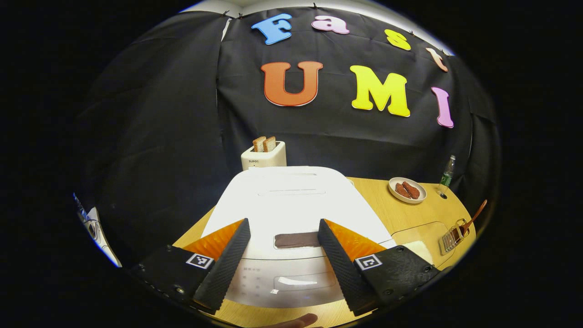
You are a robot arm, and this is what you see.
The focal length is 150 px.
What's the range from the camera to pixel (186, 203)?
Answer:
615 millimetres
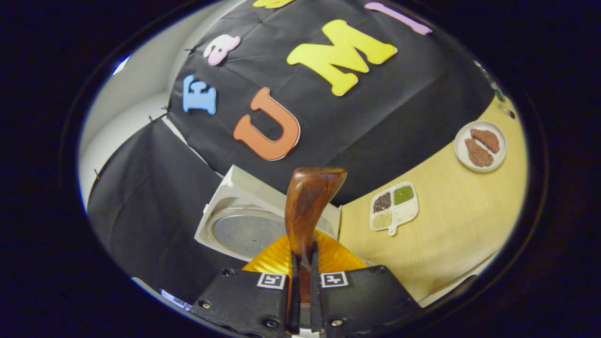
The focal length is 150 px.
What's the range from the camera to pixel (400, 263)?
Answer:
228 millimetres
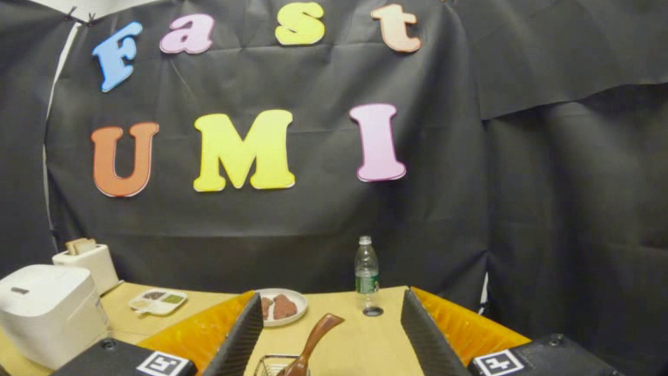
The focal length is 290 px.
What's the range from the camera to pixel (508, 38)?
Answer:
697 millimetres
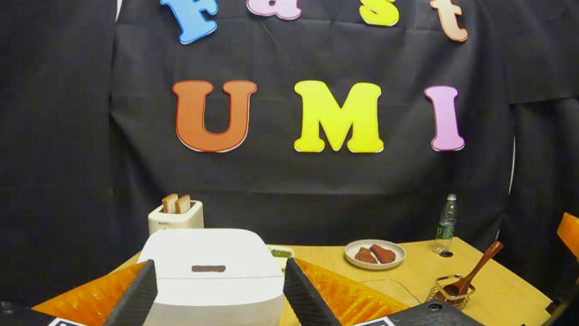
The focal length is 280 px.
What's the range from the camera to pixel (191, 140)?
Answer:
951 millimetres
